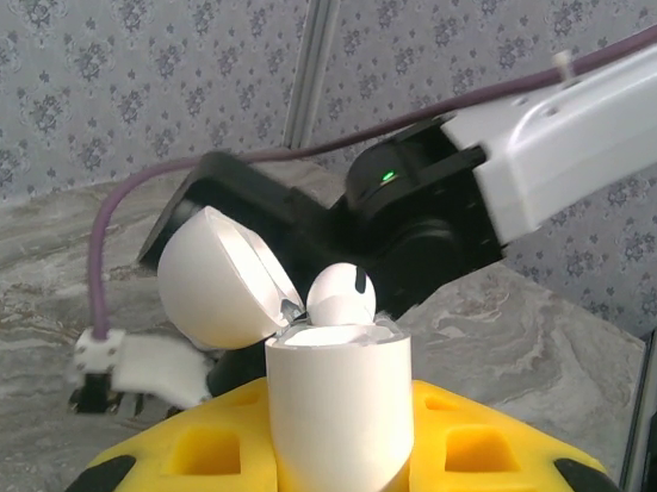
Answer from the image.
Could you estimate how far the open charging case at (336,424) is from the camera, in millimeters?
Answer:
60 mm
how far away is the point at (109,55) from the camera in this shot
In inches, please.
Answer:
24.4 in
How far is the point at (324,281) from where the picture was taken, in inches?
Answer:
3.7 in
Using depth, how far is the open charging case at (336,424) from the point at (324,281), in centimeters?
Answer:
3.8 cm
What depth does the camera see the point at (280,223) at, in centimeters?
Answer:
22.1 cm
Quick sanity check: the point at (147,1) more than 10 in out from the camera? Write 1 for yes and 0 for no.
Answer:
1
